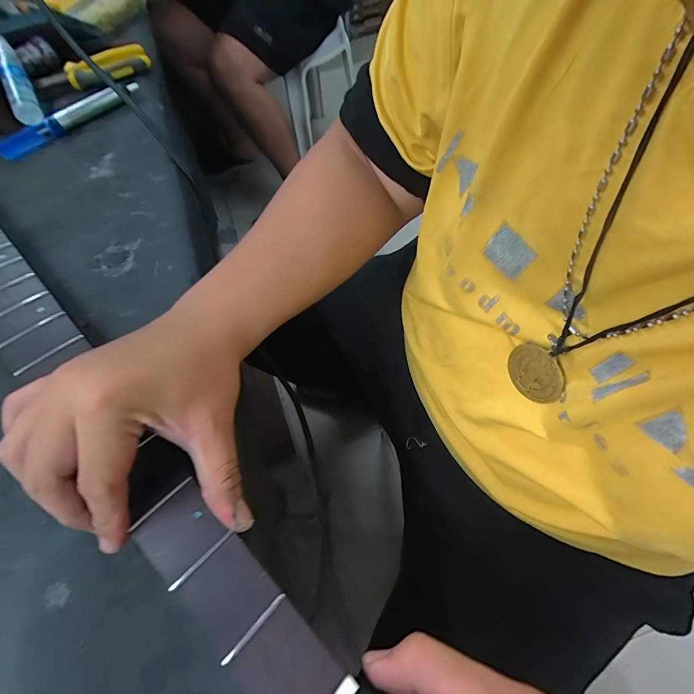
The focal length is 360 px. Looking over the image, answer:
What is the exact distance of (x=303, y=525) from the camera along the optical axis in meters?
0.882

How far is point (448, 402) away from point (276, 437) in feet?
2.287

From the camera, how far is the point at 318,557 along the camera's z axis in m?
0.826

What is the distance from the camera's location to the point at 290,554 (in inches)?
32.61

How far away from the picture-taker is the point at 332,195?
30.8cm

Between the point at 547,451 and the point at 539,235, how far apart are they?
15.7 centimetres

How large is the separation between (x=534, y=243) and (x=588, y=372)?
0.282ft

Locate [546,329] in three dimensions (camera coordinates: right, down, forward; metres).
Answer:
(0.135, -0.012, 0.246)

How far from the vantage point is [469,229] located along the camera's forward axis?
0.250 m

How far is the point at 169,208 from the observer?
0.380 m

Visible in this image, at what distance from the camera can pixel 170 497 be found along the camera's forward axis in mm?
222

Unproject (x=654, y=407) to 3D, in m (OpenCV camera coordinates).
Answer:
(0.159, 0.032, 0.188)

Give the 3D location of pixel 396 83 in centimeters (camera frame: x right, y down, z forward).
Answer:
(3.6, -19.0, 26.3)

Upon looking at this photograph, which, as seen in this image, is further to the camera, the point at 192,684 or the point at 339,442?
the point at 339,442

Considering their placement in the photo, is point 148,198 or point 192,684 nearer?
point 192,684

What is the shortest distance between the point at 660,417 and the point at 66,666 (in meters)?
0.346

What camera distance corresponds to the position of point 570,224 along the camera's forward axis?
0.648 ft

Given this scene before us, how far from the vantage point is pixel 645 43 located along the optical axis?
0.149 m

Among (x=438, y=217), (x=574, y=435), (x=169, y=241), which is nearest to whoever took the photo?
(x=574, y=435)

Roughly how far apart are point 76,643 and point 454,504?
0.344m

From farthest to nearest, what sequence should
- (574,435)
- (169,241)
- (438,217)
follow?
(169,241) > (438,217) > (574,435)

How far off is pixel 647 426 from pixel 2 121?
0.720 metres

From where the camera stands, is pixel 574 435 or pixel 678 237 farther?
pixel 574 435
